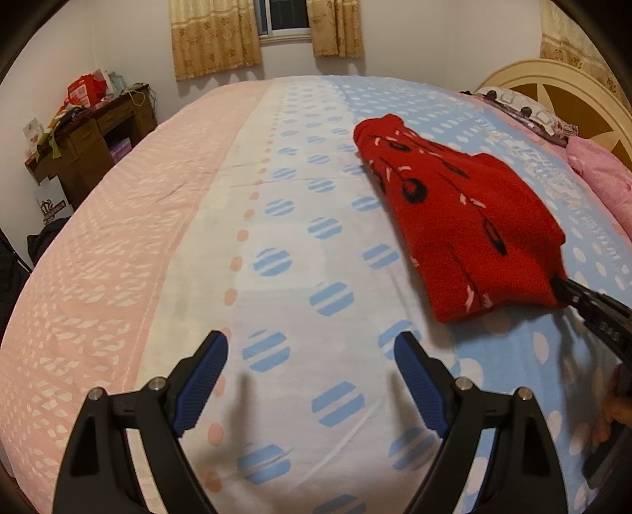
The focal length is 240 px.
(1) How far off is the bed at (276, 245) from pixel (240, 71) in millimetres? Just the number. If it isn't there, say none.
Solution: 2194
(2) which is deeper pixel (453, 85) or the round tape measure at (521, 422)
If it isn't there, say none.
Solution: none
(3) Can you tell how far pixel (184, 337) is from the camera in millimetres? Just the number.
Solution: 151
